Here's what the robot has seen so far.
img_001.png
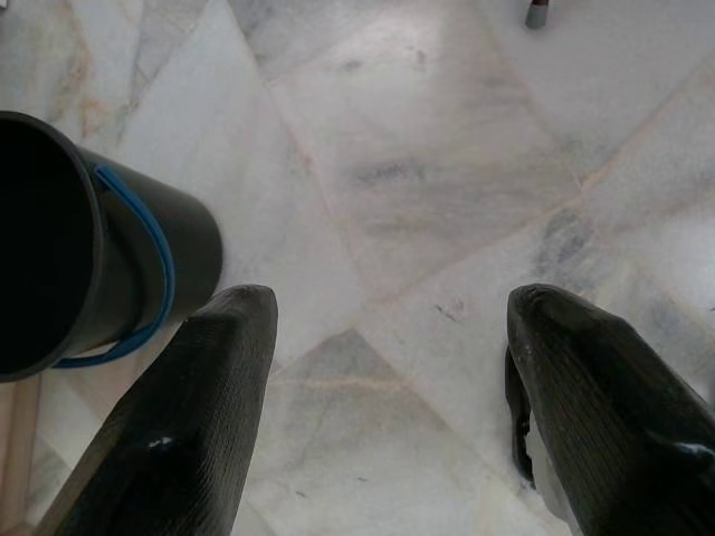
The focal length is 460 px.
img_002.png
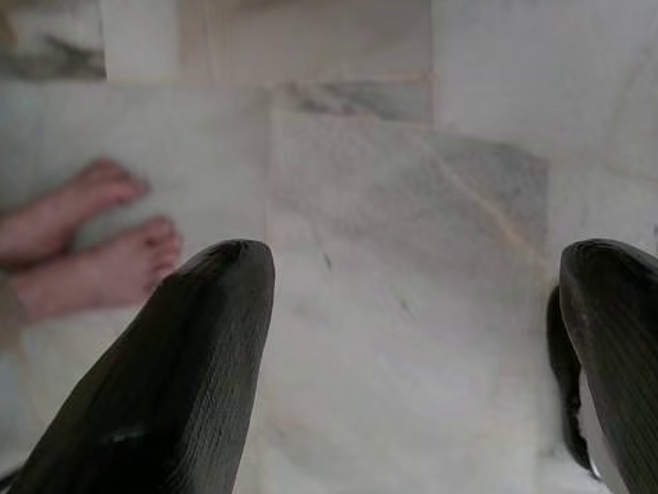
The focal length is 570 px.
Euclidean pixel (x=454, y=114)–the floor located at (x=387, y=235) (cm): 15.4
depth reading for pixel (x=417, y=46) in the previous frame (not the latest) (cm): 65.6
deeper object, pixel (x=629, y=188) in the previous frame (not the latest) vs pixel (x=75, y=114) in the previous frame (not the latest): pixel (x=75, y=114) in the previous frame (not the latest)
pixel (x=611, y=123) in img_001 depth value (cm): 59.2
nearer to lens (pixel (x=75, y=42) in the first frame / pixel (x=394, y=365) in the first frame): pixel (x=394, y=365) in the first frame
